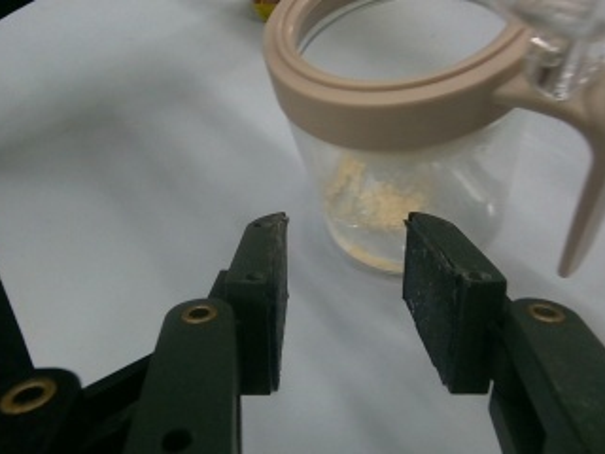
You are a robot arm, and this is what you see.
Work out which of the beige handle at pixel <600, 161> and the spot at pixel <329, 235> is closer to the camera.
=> I'd say the beige handle at pixel <600, 161>.
